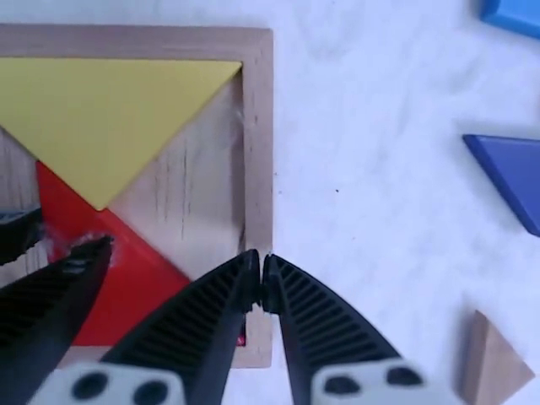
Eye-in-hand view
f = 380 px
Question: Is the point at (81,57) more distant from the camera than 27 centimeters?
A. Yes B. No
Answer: B

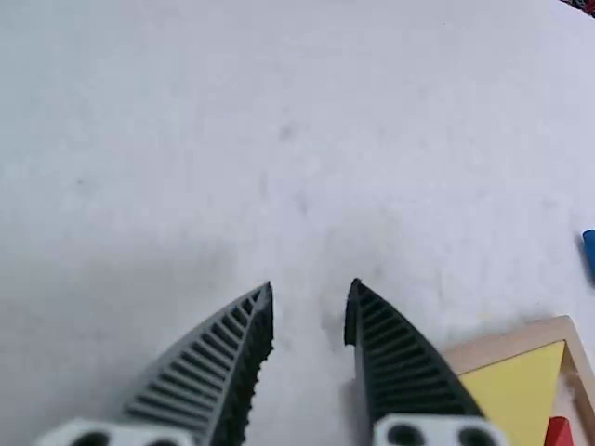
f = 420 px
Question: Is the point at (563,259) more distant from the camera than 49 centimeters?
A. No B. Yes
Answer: A

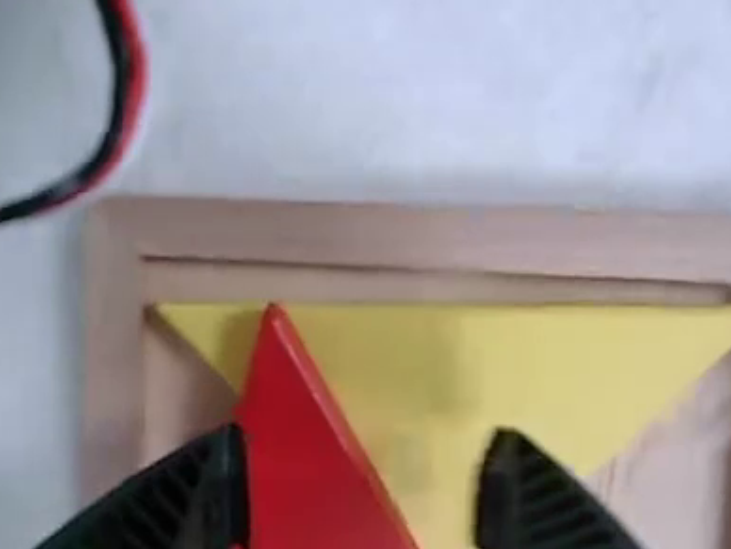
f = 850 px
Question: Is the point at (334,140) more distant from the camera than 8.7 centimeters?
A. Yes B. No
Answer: A

